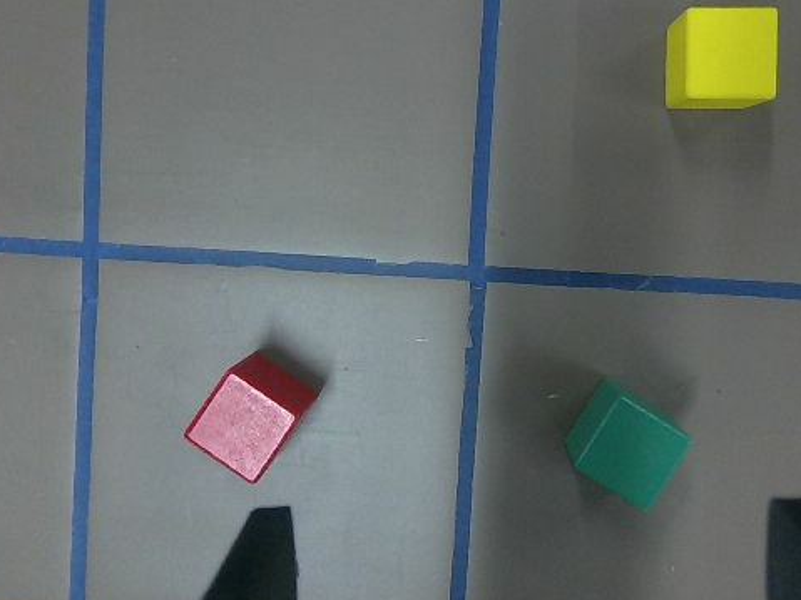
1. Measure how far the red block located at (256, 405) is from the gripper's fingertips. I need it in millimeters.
300 mm
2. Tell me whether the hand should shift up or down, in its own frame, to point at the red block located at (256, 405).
down
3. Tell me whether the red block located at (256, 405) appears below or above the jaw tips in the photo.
above
